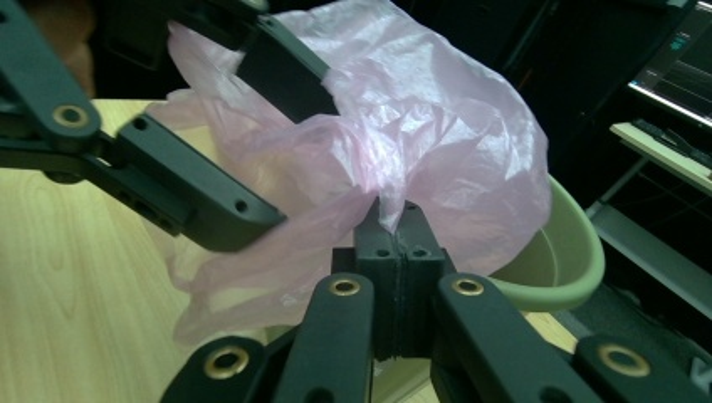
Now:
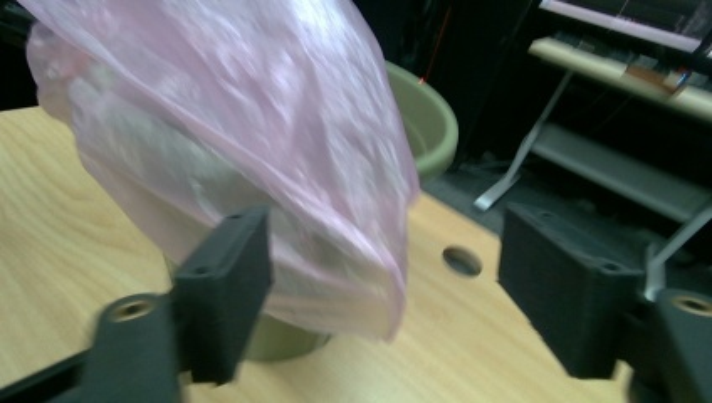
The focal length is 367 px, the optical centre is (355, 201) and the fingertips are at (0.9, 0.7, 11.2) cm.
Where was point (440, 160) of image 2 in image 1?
[579, 295]
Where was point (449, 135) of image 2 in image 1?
[594, 267]
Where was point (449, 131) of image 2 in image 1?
[595, 263]
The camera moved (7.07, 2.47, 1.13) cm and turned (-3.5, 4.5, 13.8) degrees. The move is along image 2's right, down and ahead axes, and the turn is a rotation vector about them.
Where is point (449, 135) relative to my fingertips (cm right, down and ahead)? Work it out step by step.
In image 1: (594, 267)
Lens distortion: small
Without the rotation = (594, 267) rotated by (3.5, -4.5, -13.8) degrees = (560, 189)
Parallax in x = 560 - 449 = 111 px
Pixels from centre = 560 - 355 = 205 px
Depth = (focal length × move right - pixels from centre × move ahead) / parallax = (367 × 7.07 - 205 × 1.13) / 111 = (2594.69 - 231.65) / 111 = 2363.04 / 111 = 21.3 cm
Right of the camera = (x - centre x) × depth / focal length = (449 - 355) × 21.3 / 367 = 5.5 cm
Down from the camera = (y - centre y) × depth / focal length = (135 - 201) × 21.3 / 367 = -3.8 cm
Offset = (right, down, depth) - fingertips = (5.5, -3.8, 21.3) - (0.9, 0.7, 11.2) = (4.6, -4.5, 10.1) cm
Would the fingertips close on that exact spot? no
